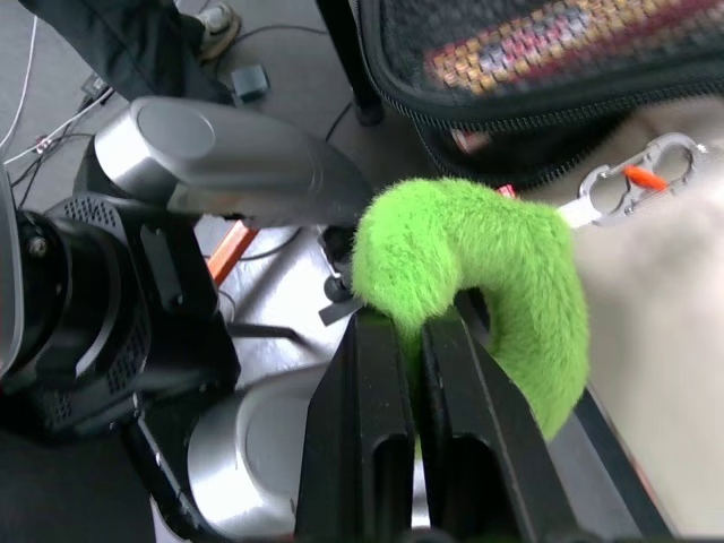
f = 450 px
From the viewpoint of this photo, the silver clip @ (645, 170) is 15.7 cm away.
From the viewpoint of this photo, the fuzzy green tag @ (497, 259) is 9.8 cm away.
From the viewpoint of this photo, pixel (682, 182) is 15.3 cm away.
From the viewpoint of this photo, pixel (315, 208) is 44.1 cm away.
From the viewpoint of this photo, pixel (304, 218) is 44.7 cm away.
From the viewpoint of this photo, pixel (376, 338) is 7.7 cm away.
